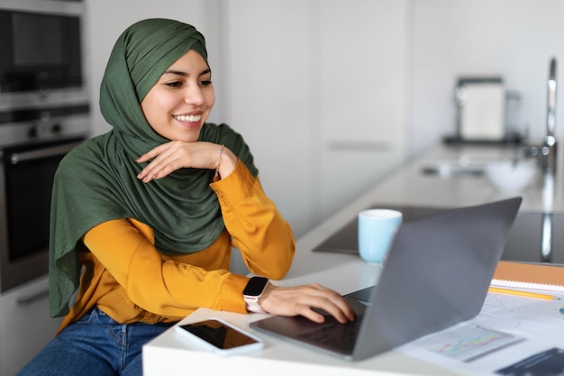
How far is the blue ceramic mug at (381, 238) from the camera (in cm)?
164.4
